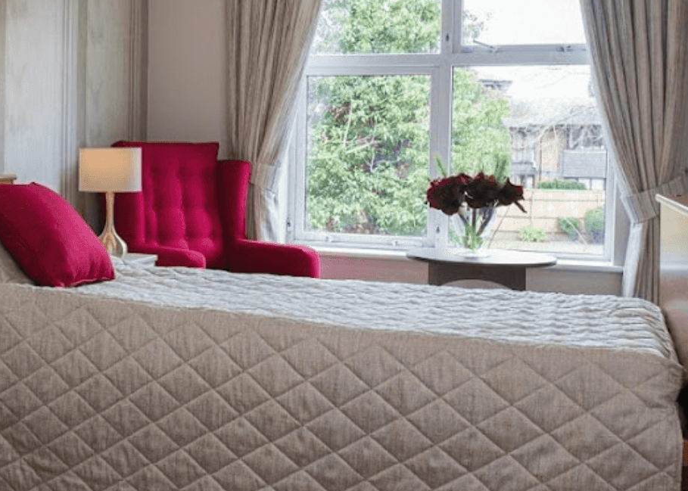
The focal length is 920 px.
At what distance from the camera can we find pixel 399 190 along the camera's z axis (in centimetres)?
477

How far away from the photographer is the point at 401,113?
15.5 feet

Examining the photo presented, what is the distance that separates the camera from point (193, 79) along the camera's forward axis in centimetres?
471

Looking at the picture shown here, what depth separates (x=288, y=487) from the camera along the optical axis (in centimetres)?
210

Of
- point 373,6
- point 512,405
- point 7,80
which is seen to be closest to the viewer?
point 512,405

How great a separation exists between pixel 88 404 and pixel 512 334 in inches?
40.2

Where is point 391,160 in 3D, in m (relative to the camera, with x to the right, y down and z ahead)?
(0.23, -0.44, 4.76)

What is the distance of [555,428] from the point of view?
78.2 inches

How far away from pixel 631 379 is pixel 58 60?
2.83m

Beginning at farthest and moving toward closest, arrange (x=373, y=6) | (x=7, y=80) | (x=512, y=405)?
(x=373, y=6) > (x=7, y=80) > (x=512, y=405)

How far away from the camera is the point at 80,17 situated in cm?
403

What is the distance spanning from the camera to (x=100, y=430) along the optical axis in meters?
2.20

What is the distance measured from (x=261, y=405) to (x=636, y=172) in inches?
105

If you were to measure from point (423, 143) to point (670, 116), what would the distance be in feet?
3.72

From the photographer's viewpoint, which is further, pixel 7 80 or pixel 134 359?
pixel 7 80

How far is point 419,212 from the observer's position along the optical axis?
4.76m

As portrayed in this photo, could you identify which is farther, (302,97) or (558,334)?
(302,97)

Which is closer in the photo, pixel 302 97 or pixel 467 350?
pixel 467 350

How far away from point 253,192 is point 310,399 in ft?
8.75

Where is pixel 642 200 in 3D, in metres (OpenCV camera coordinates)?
(1.28, -0.21, 4.24)

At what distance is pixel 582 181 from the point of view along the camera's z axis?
4.58 metres

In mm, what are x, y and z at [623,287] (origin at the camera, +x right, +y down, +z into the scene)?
(1215, 171, 4347)

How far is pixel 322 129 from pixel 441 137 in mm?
621
